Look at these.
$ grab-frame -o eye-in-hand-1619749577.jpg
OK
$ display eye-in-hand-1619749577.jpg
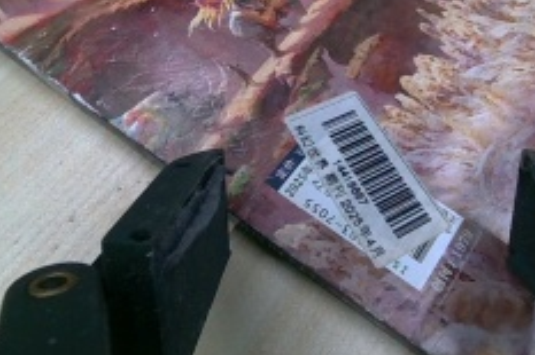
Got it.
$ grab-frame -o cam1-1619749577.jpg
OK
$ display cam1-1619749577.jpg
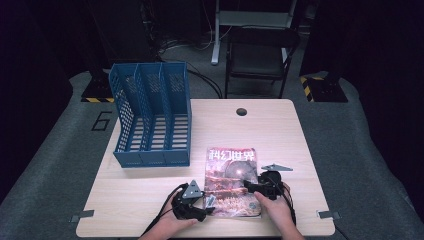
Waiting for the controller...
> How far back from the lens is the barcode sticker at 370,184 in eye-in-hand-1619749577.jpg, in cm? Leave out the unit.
11.1
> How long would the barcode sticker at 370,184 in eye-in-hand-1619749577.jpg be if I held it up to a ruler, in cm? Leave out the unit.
4.0
